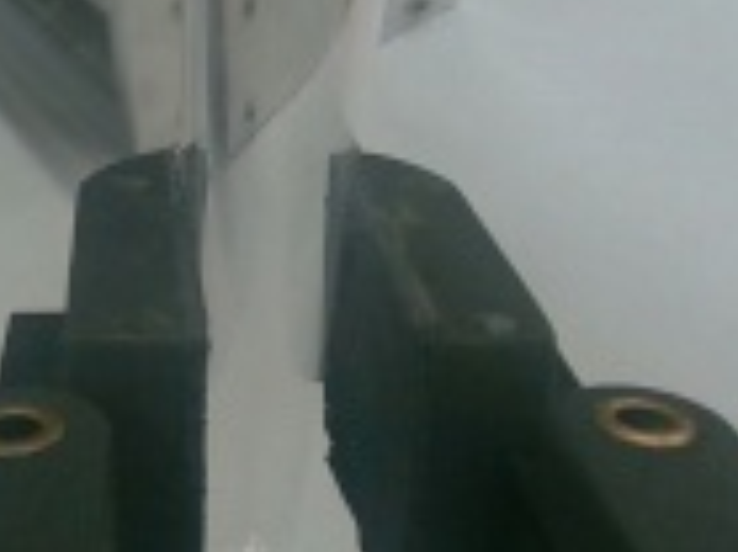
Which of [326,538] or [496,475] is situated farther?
[326,538]

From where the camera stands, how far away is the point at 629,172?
27.5 cm

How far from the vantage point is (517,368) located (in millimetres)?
78

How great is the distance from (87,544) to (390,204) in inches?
1.41

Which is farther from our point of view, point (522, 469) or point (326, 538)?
point (326, 538)

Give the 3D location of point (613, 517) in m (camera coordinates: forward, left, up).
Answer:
(0.068, -0.013, -0.014)

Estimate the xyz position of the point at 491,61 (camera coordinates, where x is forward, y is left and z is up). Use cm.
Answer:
(30.1, -3.0, 5.5)

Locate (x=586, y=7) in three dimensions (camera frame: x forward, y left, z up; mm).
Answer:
(317, -56, 71)

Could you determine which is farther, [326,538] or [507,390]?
[326,538]

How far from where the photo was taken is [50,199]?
0.865ft

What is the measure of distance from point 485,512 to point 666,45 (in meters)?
0.25

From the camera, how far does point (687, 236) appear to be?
0.26 meters

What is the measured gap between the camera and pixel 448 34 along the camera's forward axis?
0.31 metres

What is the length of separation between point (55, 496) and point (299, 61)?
3.0 cm

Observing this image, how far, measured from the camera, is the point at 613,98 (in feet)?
0.96

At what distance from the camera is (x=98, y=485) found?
66 mm

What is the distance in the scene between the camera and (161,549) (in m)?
0.08

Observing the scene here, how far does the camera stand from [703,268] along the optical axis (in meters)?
0.26

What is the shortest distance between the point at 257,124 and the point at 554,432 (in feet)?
0.09

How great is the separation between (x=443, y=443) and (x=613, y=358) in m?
0.17

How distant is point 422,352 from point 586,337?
171 mm
